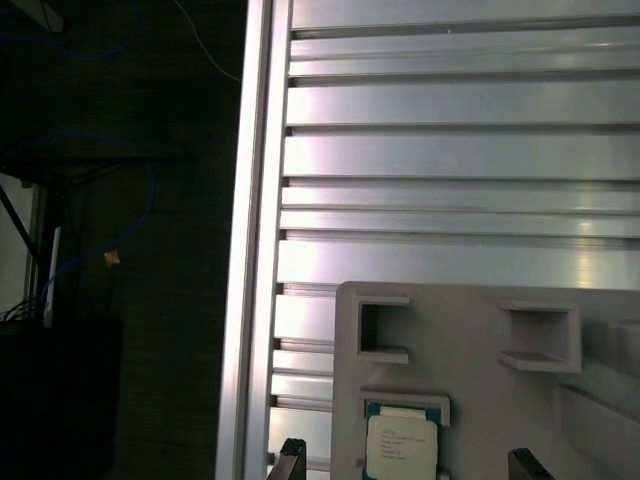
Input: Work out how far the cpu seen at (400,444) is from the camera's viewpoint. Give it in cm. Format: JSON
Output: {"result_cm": 24.6}
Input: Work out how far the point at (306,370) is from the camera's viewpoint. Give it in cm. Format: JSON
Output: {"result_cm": 27.9}
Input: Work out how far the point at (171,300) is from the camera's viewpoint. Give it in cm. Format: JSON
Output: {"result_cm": 114.9}
